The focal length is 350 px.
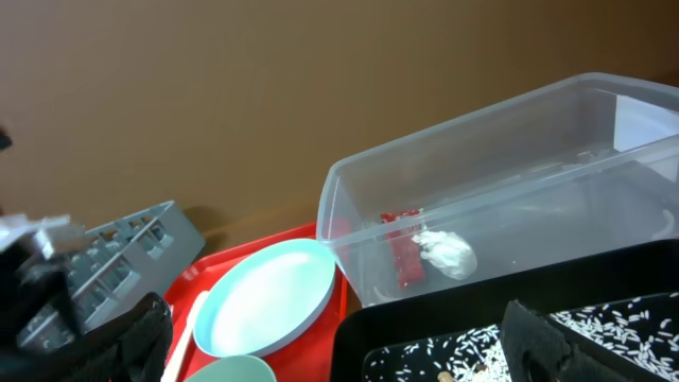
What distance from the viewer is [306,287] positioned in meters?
0.41

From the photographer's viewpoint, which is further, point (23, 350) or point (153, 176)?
point (153, 176)

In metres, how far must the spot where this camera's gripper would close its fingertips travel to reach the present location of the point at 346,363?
0.21

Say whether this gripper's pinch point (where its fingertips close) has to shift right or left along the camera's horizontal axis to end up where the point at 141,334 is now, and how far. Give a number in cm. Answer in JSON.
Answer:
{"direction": "left", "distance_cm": 4.6}

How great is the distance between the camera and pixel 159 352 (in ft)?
0.29

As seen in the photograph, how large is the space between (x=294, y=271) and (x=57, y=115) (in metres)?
0.55

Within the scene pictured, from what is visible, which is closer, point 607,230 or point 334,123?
point 607,230

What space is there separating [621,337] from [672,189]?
0.12 metres

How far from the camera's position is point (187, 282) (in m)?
0.54

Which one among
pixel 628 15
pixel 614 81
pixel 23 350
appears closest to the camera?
pixel 23 350

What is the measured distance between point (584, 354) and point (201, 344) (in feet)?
1.29

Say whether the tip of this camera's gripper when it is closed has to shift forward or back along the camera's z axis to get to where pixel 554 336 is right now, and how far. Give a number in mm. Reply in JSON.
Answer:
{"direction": "back", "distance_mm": 22}

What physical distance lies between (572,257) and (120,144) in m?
0.71

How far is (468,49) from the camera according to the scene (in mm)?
523

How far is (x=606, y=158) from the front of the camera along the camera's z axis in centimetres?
23.8

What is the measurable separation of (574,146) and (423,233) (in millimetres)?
263

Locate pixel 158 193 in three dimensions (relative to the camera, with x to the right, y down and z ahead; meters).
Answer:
(-0.354, 0.008, 0.682)

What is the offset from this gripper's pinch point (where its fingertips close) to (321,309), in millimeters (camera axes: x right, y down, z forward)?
(-14, 88, 258)

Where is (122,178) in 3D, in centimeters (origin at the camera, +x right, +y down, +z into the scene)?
(-42.1, -2.2, 67.4)

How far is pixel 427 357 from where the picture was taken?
10.83 inches

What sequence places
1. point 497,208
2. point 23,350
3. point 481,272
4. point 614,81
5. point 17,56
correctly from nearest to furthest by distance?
point 23,350
point 497,208
point 481,272
point 614,81
point 17,56

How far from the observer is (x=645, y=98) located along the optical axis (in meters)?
0.30

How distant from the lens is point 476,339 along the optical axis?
0.27 metres

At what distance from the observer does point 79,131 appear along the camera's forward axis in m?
0.63

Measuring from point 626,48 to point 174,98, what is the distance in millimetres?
718

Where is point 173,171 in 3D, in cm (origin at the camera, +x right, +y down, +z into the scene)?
(-31.2, -3.5, 65.7)

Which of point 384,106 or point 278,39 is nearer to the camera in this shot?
point 278,39
